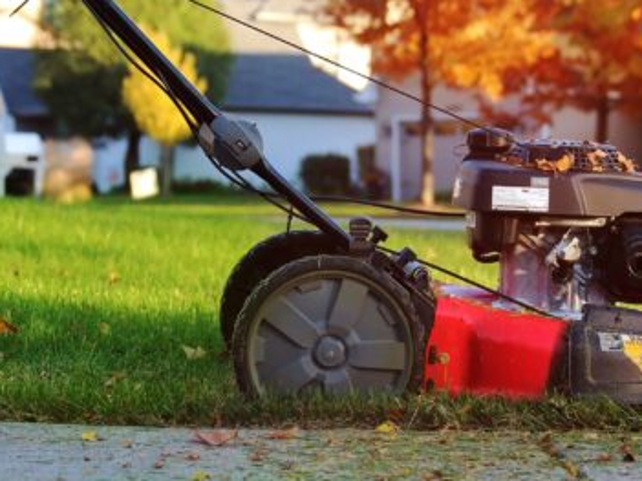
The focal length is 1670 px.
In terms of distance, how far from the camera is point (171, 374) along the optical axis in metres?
4.86

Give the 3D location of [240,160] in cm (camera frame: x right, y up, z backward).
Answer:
(-21, 21, -441)

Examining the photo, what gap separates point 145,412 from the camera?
4.25 m

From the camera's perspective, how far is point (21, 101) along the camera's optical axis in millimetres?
55667

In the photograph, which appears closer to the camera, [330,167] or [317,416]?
[317,416]

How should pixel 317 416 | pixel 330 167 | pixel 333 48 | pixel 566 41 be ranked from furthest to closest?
1. pixel 333 48
2. pixel 330 167
3. pixel 566 41
4. pixel 317 416

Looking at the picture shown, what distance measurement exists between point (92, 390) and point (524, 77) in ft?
96.4

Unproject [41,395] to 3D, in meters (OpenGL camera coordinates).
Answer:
(-0.73, -0.40, -4.31)

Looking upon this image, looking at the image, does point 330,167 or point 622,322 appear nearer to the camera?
point 622,322

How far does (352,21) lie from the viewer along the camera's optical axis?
1440 inches

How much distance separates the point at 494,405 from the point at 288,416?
1.77ft

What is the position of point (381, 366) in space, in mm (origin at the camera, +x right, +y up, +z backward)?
(155, -325, -4299)

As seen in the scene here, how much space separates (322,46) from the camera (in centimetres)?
6559

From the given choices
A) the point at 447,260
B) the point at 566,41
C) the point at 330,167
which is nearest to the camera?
the point at 447,260

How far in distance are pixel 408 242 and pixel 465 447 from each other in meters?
8.72

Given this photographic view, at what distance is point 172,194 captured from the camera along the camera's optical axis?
45642mm

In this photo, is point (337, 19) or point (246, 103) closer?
point (337, 19)

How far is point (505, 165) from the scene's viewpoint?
4.61 metres

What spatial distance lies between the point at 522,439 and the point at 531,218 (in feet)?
2.47

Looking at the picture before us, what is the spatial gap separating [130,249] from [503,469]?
17.7ft

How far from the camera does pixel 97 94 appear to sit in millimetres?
48846

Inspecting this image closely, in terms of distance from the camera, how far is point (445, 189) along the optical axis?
1998 inches

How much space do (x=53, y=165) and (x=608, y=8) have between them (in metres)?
19.6
